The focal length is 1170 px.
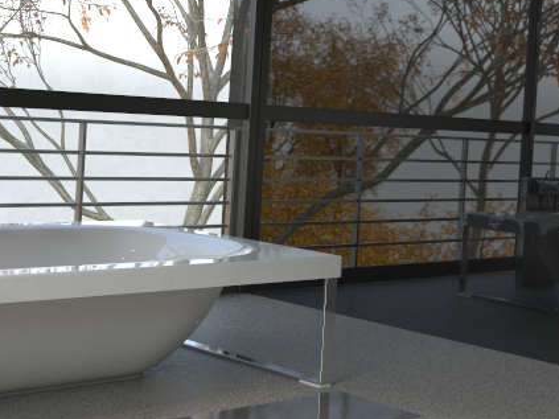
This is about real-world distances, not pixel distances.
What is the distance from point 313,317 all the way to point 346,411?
1.88 metres

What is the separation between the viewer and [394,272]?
19.4ft

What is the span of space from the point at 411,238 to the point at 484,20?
1.14 m

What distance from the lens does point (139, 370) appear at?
446 centimetres

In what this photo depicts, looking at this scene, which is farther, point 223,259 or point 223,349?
point 223,349

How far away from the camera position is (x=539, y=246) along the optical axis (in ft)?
17.2

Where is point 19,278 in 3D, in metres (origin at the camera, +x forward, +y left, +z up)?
(3.60, 0.78, -0.21)

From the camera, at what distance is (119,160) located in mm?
7913

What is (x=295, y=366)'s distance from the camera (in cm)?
488

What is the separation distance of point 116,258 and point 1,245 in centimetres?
50

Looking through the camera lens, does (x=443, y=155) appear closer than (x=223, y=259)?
No

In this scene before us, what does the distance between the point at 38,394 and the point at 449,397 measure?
152cm

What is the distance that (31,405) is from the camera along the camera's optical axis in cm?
407

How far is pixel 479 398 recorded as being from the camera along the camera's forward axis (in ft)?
14.7

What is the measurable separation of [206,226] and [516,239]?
551cm

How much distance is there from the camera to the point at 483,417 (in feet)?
13.8

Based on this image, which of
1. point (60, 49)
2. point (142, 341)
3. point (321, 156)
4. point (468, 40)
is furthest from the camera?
point (60, 49)

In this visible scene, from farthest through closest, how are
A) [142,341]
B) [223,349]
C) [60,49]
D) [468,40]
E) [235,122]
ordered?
1. [235,122]
2. [60,49]
3. [468,40]
4. [223,349]
5. [142,341]

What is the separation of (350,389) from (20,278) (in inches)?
58.3

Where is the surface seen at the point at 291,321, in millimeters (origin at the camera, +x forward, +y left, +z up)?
(5911, -62, -559)

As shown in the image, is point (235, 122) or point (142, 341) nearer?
point (142, 341)

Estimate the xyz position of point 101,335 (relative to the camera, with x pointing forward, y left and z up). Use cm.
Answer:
(415, 62, -43)

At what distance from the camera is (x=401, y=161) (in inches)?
231
